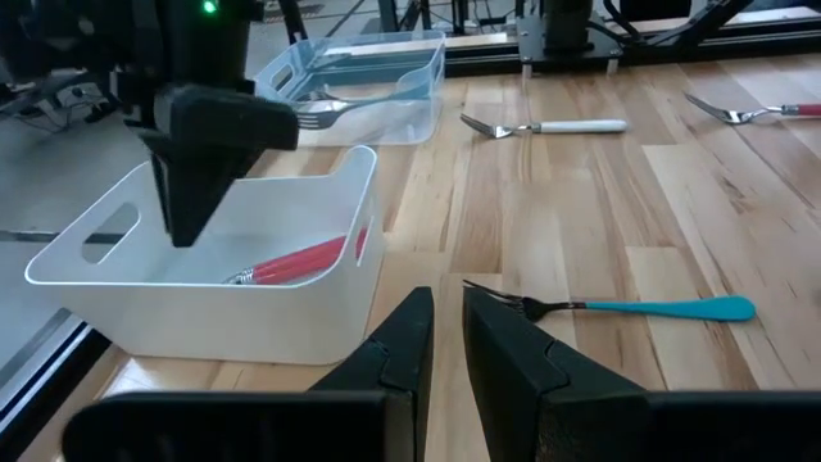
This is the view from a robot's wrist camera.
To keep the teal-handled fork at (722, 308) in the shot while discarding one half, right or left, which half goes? left
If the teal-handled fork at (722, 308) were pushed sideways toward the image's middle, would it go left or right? left
